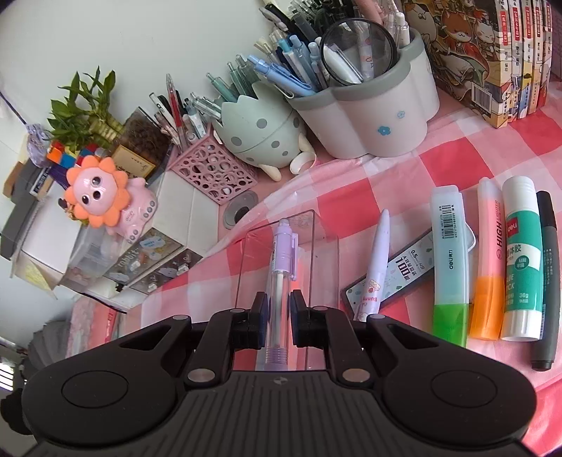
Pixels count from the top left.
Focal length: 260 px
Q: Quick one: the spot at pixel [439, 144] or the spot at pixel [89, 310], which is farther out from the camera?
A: the spot at pixel [89, 310]
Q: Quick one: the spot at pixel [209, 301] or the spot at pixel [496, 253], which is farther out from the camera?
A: the spot at pixel [209, 301]
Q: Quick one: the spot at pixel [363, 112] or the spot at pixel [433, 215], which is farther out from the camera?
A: the spot at pixel [363, 112]
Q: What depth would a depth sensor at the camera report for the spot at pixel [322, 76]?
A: 18.7 cm
